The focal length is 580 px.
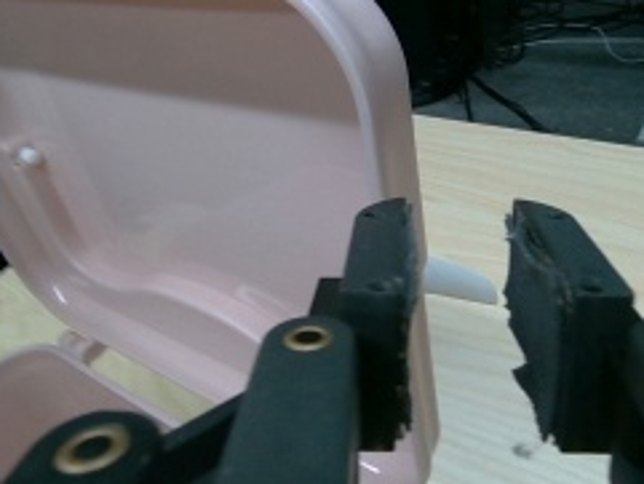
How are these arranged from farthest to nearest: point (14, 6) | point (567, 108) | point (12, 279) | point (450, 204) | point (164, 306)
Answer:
point (567, 108)
point (12, 279)
point (450, 204)
point (164, 306)
point (14, 6)

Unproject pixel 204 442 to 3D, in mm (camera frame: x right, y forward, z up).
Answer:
(-13, 67, -22)

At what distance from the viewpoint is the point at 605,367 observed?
0.073m

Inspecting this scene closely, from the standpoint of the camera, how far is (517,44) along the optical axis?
6.061ft

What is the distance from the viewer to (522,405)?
330mm

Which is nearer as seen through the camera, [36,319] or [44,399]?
[44,399]

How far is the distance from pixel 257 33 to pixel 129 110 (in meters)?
0.072

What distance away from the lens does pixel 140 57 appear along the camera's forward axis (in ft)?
0.630

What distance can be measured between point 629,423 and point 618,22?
211.4cm

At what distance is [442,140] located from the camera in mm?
540

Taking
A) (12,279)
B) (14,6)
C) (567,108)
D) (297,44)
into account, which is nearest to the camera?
(297,44)

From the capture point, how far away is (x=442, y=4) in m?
1.600

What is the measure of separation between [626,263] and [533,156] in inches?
5.68

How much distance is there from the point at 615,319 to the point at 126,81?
178 mm

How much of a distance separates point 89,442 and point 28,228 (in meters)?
0.230

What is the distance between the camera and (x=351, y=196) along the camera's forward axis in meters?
0.165

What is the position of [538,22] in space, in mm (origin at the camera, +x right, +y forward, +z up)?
(765, 1937, 779)

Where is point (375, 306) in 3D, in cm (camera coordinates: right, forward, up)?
(0.7, 7.1, -0.8)

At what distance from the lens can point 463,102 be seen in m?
1.717

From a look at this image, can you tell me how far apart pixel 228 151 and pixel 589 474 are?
248 mm

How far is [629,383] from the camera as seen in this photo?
67 millimetres

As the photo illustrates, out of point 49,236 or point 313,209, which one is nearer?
point 313,209

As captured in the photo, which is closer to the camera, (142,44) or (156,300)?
(142,44)
